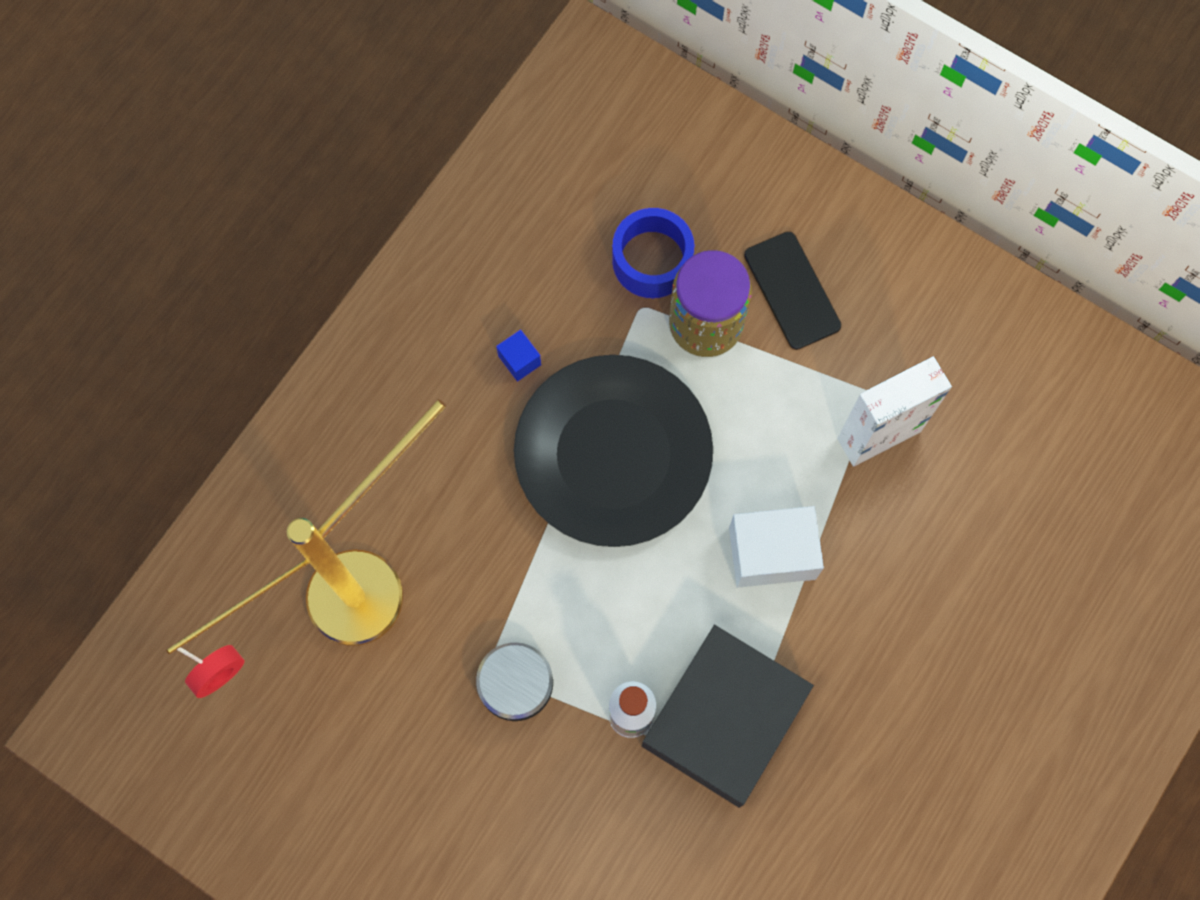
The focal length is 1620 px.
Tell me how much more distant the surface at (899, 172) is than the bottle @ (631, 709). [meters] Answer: Around 0.35 m deeper.
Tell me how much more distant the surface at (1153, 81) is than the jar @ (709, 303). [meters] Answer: Around 0.93 m deeper.
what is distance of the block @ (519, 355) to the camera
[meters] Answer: The camera is 1.90 m from the block @ (519, 355).
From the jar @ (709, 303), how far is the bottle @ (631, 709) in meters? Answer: Close to 0.46 m.
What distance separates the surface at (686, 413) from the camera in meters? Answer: 1.90 m.
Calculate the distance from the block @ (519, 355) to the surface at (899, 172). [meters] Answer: About 0.54 m, straight-line.
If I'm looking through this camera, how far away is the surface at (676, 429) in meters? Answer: Its depth is about 1.91 m.
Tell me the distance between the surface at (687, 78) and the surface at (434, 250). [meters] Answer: It's about 0.39 m.
